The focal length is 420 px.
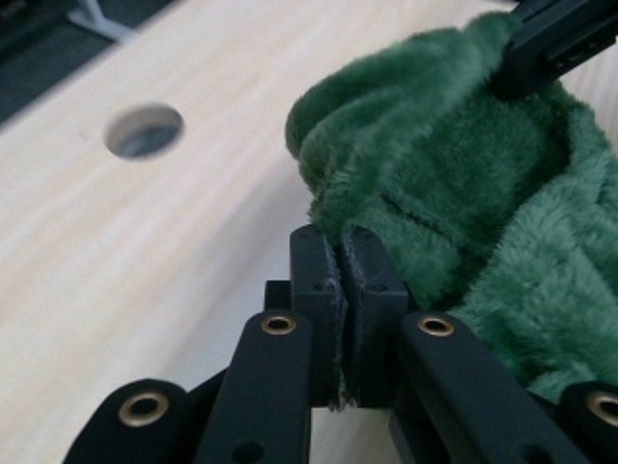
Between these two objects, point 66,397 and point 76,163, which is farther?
point 76,163

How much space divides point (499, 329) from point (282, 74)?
0.237 meters

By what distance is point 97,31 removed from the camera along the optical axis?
4.962 feet

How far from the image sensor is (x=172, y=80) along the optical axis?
0.948 ft

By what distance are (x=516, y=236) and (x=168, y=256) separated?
16.0 cm

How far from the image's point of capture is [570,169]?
0.428 ft

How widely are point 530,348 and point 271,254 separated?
0.133m

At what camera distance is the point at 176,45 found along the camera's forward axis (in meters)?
0.311

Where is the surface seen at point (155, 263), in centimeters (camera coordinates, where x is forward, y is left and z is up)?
(20.9, 7.8, -1.6)

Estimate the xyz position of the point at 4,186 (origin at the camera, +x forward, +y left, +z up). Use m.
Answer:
(0.239, 0.180, 0.027)

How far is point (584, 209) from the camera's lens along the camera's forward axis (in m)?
0.132

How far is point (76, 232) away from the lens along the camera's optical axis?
0.721 ft

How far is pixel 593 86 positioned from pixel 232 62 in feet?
0.792

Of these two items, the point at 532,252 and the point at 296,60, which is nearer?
the point at 532,252

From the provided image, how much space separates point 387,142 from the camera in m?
0.099

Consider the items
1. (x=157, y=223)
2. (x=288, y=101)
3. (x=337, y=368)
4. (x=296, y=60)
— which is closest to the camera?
(x=337, y=368)

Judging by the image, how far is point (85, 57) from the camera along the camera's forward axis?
1.473 meters

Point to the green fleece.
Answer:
(501, 213)
